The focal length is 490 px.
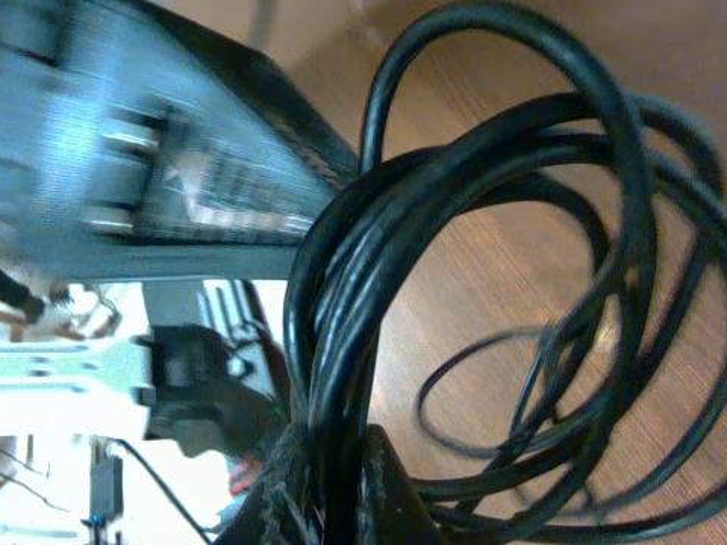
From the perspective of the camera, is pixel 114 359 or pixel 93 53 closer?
pixel 93 53

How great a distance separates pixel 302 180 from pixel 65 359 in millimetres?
292

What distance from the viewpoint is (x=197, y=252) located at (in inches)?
4.66

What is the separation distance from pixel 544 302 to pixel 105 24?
40.4 cm

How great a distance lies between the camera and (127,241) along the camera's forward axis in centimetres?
11.3

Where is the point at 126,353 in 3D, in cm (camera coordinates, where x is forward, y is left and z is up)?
(34.6, 17.1, -5.8)

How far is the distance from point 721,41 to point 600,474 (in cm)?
42.9

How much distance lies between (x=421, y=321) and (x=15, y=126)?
403 mm

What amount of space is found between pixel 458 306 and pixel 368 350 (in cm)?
39.0

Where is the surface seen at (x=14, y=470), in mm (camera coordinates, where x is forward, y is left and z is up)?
(1774, 1312, -744)

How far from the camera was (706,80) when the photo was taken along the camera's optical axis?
18.59 inches

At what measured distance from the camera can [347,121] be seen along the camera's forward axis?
0.673 meters

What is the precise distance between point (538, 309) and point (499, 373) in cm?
6.6

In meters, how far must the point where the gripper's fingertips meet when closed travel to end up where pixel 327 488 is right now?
0.009

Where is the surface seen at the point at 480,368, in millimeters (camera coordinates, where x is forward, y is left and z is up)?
(429, -101, -83)

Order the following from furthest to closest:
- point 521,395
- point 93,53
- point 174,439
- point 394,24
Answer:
point 394,24
point 521,395
point 174,439
point 93,53

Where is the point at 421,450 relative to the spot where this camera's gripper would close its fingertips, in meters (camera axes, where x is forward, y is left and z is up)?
(0.321, -0.053, -0.115)

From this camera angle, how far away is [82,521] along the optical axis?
1508 mm

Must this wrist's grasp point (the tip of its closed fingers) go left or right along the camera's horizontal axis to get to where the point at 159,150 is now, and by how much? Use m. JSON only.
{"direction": "left", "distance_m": 0.042}

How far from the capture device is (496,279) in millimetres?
464

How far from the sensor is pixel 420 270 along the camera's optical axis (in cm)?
50.5

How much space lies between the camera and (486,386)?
41.9 cm

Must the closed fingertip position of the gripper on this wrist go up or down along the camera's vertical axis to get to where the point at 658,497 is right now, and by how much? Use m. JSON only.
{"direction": "down", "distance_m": 0.116}

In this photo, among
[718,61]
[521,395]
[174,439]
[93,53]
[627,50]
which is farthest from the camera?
[627,50]

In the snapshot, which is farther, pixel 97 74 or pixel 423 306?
pixel 423 306

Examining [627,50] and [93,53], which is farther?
[627,50]

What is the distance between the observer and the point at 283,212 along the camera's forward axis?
0.119 metres
